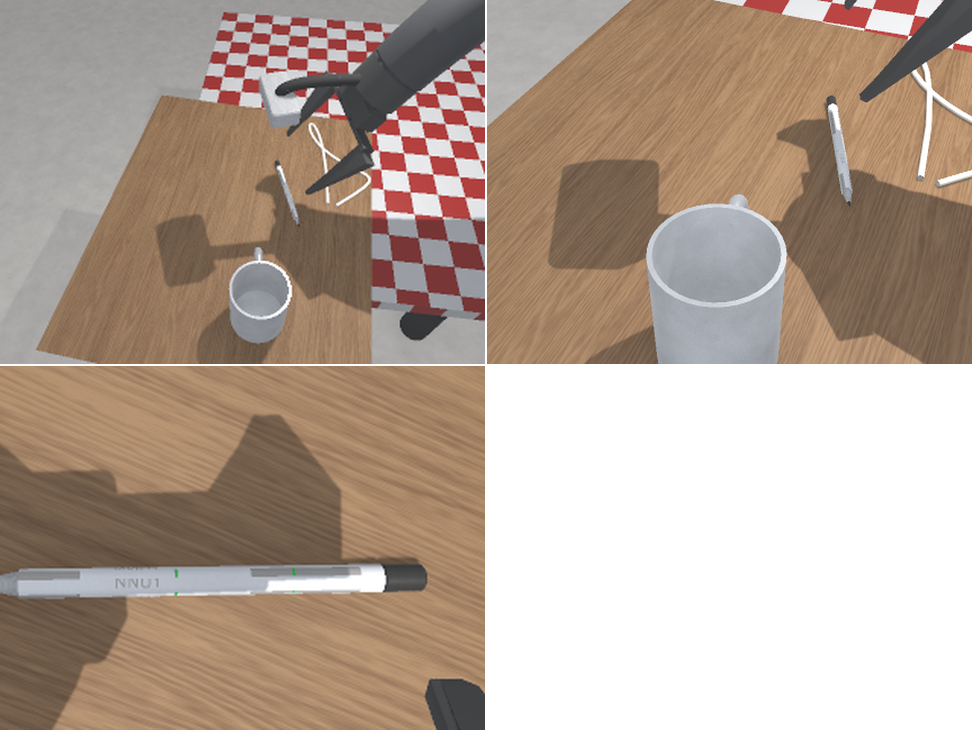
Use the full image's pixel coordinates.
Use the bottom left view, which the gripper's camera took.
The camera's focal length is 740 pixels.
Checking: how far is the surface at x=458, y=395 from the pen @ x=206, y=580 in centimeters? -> 10.0 centimetres
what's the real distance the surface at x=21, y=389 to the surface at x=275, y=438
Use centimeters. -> 7.8 centimetres
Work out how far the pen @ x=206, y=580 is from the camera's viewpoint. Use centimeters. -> 22.2 centimetres
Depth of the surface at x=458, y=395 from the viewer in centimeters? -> 23.9 centimetres
